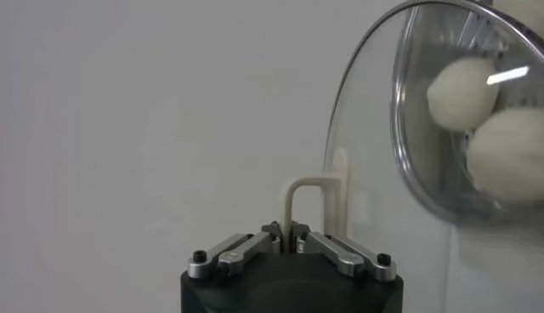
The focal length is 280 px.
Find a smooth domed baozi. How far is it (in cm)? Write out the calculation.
Position in the image: (461, 97)
Endpoints: (456, 61), (470, 128)
Span in the image = √((470 - 456)² + (128 - 61)²) = 68 px
True span ≈ 7.3 cm
Depth = focal length · true span / span in the image = 280 · 7.3 / 68 = 30.1 cm
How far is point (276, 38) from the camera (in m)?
0.536
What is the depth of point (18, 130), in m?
0.569
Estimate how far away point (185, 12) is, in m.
0.546
